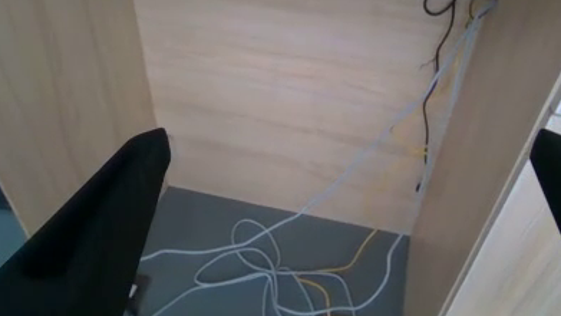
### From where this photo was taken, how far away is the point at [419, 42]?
About 914 millimeters

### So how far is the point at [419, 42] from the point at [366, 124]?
About 235 millimeters

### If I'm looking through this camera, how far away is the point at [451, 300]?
About 698 millimeters

